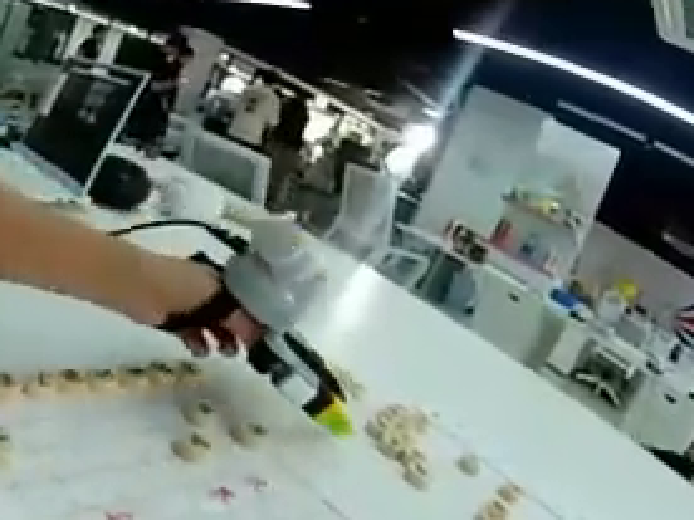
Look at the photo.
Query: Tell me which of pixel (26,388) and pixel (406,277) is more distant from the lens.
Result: Pixel (406,277).
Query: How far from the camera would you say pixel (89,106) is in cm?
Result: 89 centimetres.
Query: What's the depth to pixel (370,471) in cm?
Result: 46 centimetres.
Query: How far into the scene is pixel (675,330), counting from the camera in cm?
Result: 476 centimetres.
